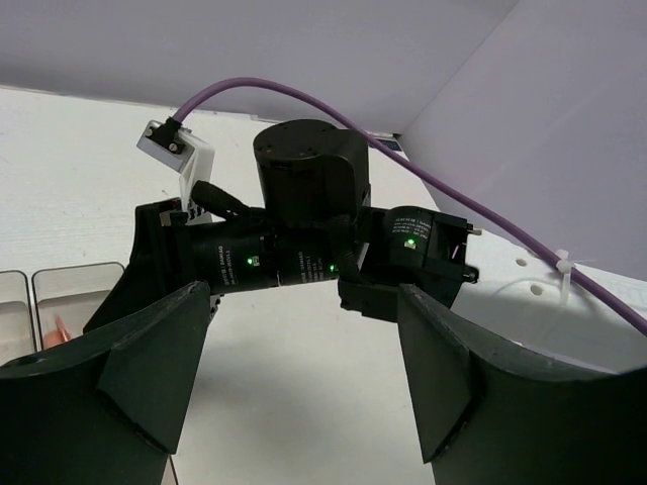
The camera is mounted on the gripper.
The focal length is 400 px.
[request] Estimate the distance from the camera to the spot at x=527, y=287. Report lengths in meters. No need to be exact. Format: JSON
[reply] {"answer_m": 0.25}
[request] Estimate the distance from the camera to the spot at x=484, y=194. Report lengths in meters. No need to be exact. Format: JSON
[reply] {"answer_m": 0.85}
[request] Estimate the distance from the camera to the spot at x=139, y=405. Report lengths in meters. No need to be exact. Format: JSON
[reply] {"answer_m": 0.09}
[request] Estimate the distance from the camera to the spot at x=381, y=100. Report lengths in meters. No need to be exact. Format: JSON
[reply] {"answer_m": 0.87}
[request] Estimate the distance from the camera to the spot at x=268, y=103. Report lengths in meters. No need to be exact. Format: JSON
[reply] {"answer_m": 0.76}
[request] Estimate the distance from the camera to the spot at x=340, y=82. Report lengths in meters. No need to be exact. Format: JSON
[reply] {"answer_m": 0.78}
